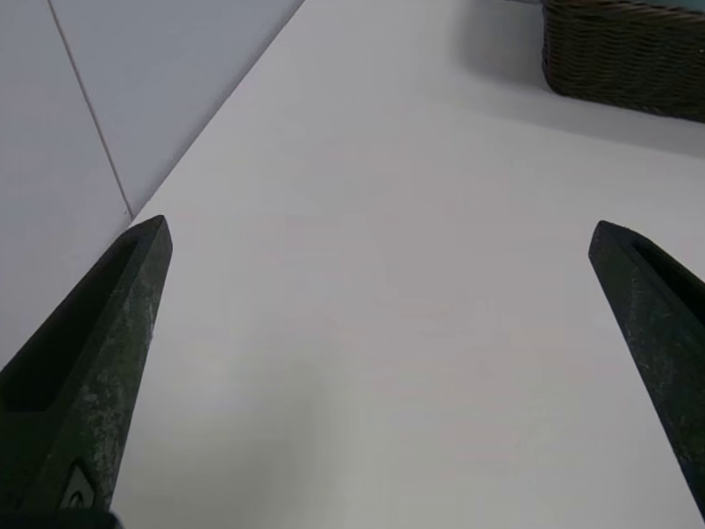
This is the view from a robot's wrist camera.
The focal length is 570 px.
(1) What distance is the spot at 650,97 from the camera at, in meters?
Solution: Roughly 0.452 meters from the viewpoint.
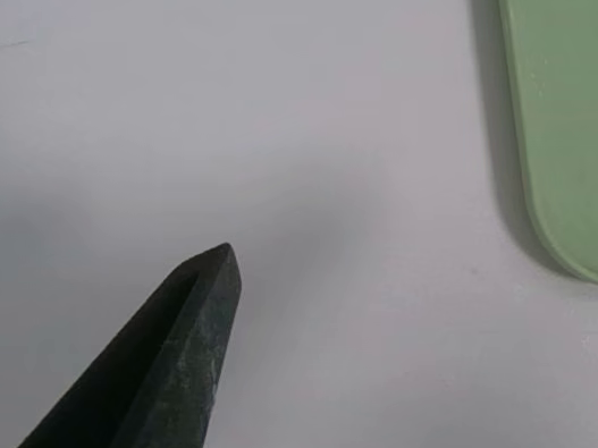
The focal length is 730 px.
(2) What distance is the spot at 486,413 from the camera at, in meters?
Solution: Roughly 0.226 meters from the viewpoint.
